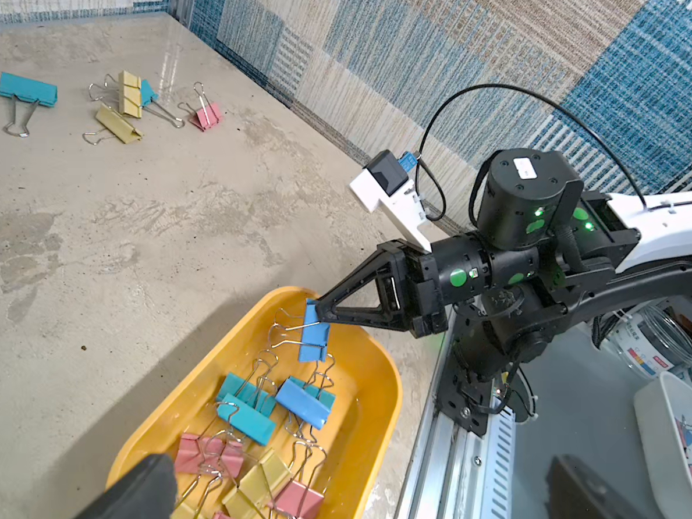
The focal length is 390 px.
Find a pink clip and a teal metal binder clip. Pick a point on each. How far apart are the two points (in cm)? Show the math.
Pink clip: at (299, 501), depth ≈ 32.1 cm
Teal metal binder clip: at (31, 91), depth ≈ 44.8 cm
Offset in the image plane ≈ 49.0 cm
Depth offset = 44.8 − 32.1 = 12.7 cm
Distance = √(offset in the image plane² + depth offset²) = √(49.0² + 12.7²) = 50.6 cm
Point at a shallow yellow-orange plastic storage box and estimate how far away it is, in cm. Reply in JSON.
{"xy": [357, 430], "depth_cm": 39.0}
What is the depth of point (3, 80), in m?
0.436
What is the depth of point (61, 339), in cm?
32.7
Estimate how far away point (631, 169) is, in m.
0.622
